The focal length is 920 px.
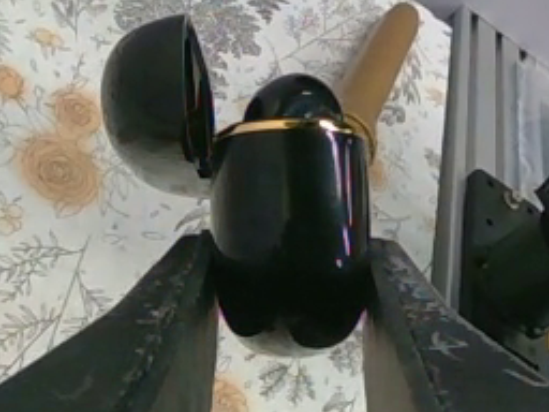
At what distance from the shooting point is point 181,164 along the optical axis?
0.13 meters

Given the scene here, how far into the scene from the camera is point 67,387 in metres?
0.09

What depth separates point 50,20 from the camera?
0.52 meters

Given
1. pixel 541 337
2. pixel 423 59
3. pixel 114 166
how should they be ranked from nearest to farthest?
pixel 114 166 → pixel 541 337 → pixel 423 59

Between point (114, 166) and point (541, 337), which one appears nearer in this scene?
point (114, 166)

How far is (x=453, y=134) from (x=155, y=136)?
589 millimetres

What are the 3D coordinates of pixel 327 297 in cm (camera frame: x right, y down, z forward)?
(0.7, 1.2, 12.4)

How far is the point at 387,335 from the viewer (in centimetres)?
10.5

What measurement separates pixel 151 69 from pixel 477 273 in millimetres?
497

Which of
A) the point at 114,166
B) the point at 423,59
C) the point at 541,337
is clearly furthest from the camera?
the point at 423,59

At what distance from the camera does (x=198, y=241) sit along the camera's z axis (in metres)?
0.14

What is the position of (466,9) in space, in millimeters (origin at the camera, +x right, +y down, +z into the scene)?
(174, -178, 823)

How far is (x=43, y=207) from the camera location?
17.68 inches

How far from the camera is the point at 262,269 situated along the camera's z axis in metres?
0.12

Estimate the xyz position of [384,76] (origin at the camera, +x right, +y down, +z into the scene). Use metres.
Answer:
(0.076, -0.090, 0.629)

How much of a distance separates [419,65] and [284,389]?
341 millimetres

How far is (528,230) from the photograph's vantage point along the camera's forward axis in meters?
0.57

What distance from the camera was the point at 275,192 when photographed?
122mm

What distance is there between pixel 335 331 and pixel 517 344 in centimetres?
47.9

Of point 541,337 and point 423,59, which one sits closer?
point 541,337

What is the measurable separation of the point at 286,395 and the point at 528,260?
7.39 inches

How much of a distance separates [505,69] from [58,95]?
1.479 feet
